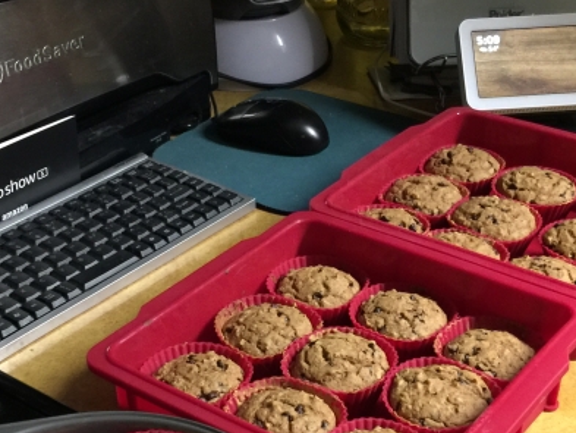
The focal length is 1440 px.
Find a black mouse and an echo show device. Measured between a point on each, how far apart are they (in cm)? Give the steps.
Black mouse: pixel (273, 126), depth ≈ 114.0 cm
Echo show device: pixel (543, 62), depth ≈ 115.3 cm
Gap in the image plane ≈ 22.2 cm
Depth gap = 115.3 − 114.0 = 1.3 cm
Total distance = √(gap in the image plane² + depth gap²) = √(22.2² + 1.3²) = 22.2 cm
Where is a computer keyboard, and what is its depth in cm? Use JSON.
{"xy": [60, 256], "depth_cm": 98.1}
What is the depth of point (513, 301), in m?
0.93
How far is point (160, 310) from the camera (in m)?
0.90
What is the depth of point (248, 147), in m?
1.16
